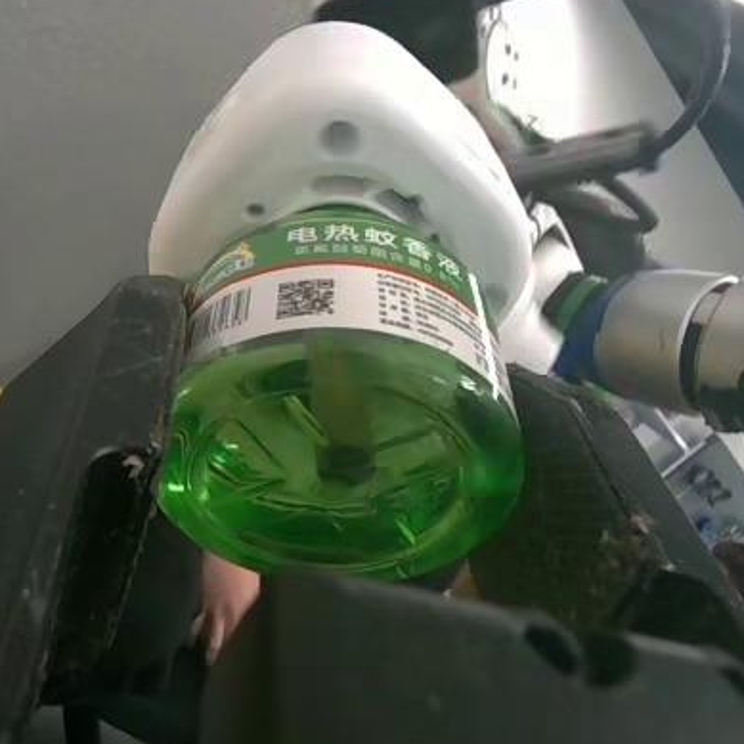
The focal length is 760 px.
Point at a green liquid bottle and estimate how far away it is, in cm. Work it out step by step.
Pixel: (345, 438)
Endpoints: (184, 370), (515, 422)
Size in the image = √((515 - 184)² + (422 - 370)²) = 335 px
Physical size ≈ 3.5 cm
Depth = focal length · physical size / size in the image = 760 · 3.5 / 335 = 7.9 cm
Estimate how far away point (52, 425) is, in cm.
6.6
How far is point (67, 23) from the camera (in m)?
0.590
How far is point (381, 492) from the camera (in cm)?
8.7
